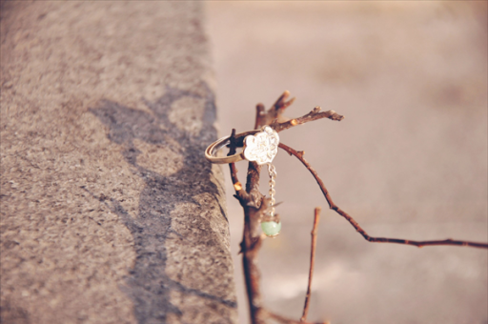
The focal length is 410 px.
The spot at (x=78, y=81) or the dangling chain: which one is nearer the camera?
The dangling chain
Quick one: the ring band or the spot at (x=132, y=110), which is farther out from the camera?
The spot at (x=132, y=110)
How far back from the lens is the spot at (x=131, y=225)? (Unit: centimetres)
11.1 cm
